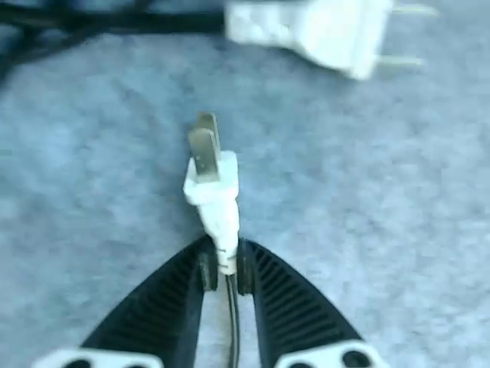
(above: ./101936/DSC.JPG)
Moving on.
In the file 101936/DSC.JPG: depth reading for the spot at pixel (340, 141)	10.8 centimeters.
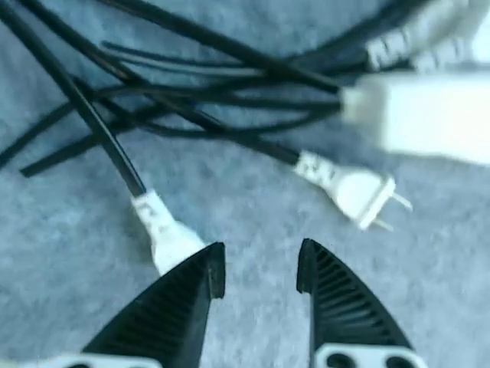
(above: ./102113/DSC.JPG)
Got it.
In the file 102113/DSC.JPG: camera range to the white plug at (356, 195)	13.8 centimeters.
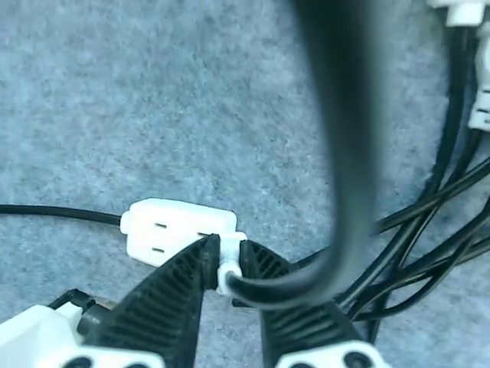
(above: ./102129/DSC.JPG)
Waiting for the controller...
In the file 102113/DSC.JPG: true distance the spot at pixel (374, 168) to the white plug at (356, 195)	1.7 centimeters.
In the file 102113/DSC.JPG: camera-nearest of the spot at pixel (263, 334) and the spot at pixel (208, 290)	The spot at pixel (208, 290).
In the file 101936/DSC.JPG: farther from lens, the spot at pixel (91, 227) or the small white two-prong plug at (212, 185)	The spot at pixel (91, 227).
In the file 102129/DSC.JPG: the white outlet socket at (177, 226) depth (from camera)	16.0 centimeters.
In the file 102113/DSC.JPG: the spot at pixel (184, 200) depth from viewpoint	13.8 centimeters.
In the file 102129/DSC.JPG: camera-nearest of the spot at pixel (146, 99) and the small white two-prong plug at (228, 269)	The small white two-prong plug at (228, 269).
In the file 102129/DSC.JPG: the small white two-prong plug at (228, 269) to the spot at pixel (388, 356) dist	10.0 centimeters.
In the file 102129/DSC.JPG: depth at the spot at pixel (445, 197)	13.9 centimeters.
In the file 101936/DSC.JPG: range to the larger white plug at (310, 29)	8.7 centimeters.
